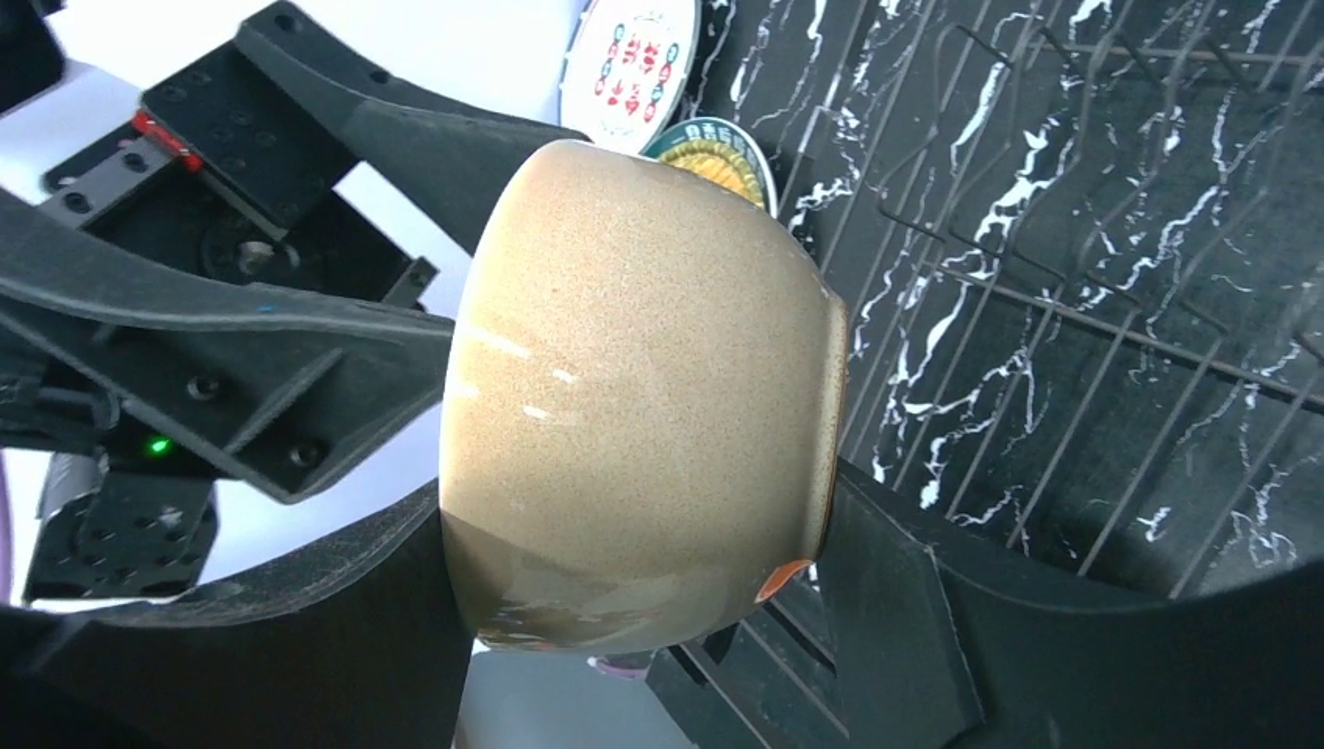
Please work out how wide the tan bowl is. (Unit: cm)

~6.6 centimeters

